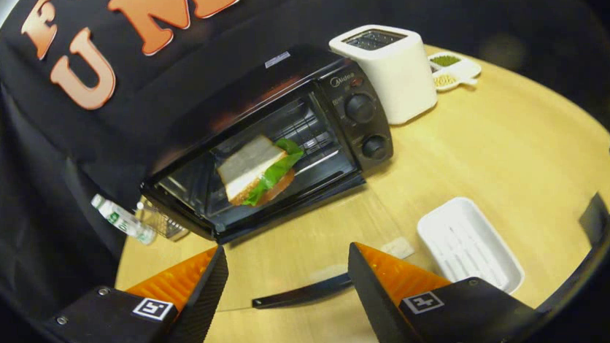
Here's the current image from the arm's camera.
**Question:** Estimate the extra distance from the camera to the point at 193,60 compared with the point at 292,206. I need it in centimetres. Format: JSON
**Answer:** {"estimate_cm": 20.7}

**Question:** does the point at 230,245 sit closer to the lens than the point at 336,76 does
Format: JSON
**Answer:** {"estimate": false}

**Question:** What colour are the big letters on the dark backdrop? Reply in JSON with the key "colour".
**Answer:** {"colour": "orange"}

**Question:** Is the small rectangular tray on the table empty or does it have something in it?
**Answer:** The small rectangular tray is empty.

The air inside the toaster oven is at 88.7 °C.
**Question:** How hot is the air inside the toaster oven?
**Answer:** The air inside the toaster oven is at 88.7 °C.

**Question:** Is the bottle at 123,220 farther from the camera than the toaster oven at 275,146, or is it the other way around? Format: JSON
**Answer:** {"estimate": "bottle"}

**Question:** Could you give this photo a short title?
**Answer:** Robot gripper at a kitchen table

